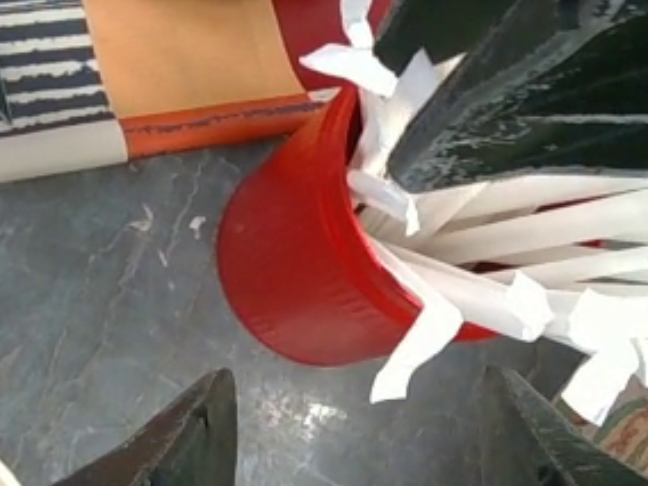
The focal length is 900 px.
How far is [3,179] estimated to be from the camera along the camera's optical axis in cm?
38.3

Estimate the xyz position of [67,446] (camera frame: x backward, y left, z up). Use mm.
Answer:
(-379, 108, -86)

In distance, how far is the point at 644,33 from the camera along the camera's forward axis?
152 mm

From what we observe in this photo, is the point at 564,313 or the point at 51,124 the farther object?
the point at 51,124

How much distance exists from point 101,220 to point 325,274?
5.47 inches

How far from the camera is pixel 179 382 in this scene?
0.400 metres

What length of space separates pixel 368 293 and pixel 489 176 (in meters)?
0.102

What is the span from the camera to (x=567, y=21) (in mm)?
135

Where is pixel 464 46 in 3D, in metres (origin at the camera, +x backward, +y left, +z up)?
(-0.209, -0.033, 0.046)

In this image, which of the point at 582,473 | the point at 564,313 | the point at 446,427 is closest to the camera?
the point at 582,473

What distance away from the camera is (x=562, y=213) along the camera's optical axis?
0.295 m

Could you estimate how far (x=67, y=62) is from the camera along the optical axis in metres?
0.409

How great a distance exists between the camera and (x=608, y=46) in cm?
15.5

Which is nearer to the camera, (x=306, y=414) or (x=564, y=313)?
(x=564, y=313)

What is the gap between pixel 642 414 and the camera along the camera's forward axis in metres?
0.397

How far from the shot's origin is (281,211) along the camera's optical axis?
33.1cm

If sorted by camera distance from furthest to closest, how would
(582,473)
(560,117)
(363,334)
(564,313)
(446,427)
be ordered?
(446,427) → (363,334) → (564,313) → (560,117) → (582,473)

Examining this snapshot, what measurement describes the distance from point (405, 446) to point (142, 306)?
0.468ft

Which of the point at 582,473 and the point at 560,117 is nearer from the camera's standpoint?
the point at 582,473

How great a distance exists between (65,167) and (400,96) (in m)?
0.209

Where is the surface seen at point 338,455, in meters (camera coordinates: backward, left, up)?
(-0.419, -0.007, -0.100)

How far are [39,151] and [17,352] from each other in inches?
3.37

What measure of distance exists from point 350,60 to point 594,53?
0.300 ft
